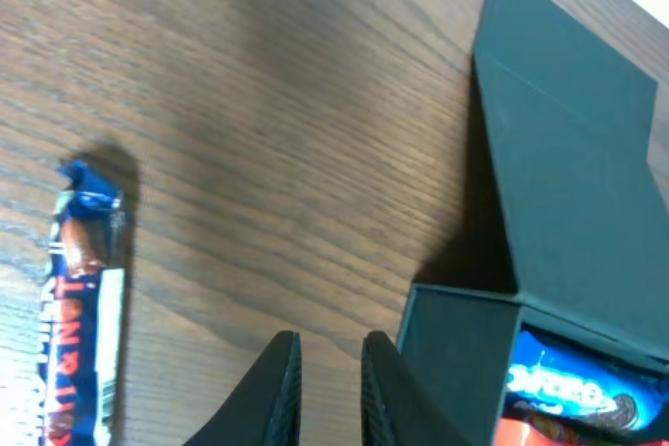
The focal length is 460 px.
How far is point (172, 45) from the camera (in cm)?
22.9
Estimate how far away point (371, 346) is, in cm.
8.5
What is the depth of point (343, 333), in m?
0.257
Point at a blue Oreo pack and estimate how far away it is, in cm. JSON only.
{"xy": [565, 383], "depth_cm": 26.4}
